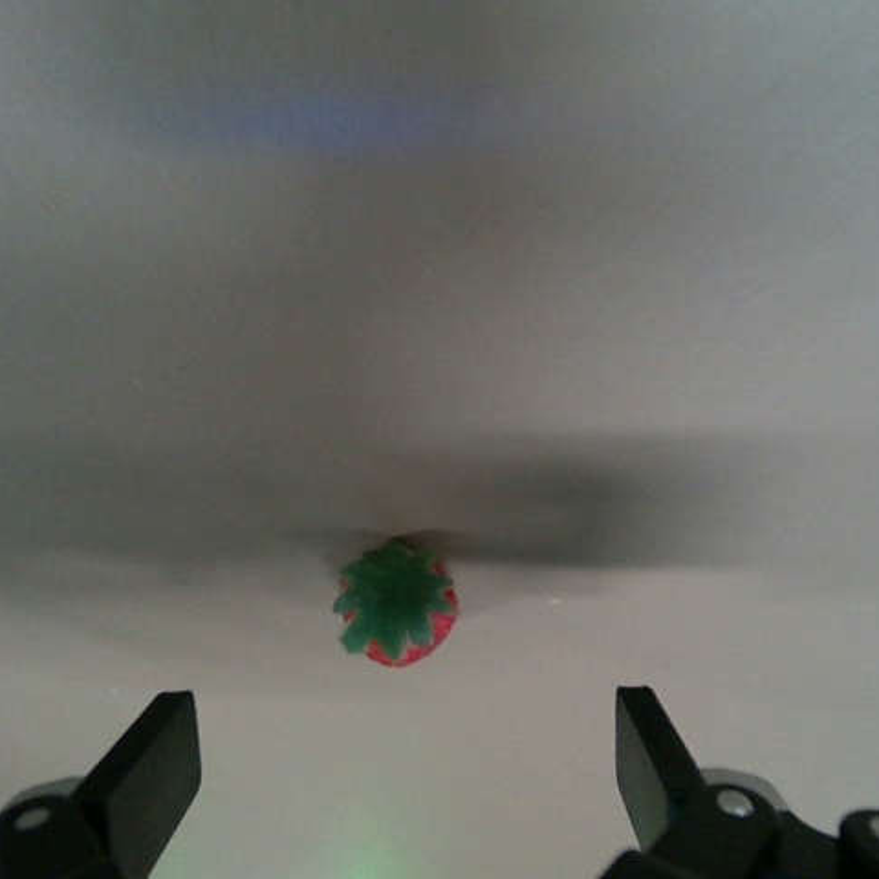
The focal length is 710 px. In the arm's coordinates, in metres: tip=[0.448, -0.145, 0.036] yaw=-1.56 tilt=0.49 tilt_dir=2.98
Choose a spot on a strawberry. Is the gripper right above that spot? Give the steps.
Strawberry: at (396, 603)
Where the gripper would land: (420, 623)
Gap right in the picture ≈ -0.007 m
Gap up in the picture ≈ 0.004 m
Picture right, in the arm's axes = (cos(yaw), sin(yaw)) = (cos(-1.56), sin(-1.56)) = (0.011, -1.000)
Picture up, in the arm's axes = (-sin(yaw), cos(yaw)) = (1.000, 0.011)
Move = gap right · picture right + gap up · picture up = -0.007 · (0.011, -1.000) + 0.004 · (1.000, 0.011) = (0.004, 0.007) m
New position = tip + move = (0.448, -0.145) + (0.004, 0.007) = (0.452, -0.138) m
Length of the move = √(0.004² + 0.007²) = 0.008 m
Lined up (within 0.02 m)? 0.008 < 0.02, so yes
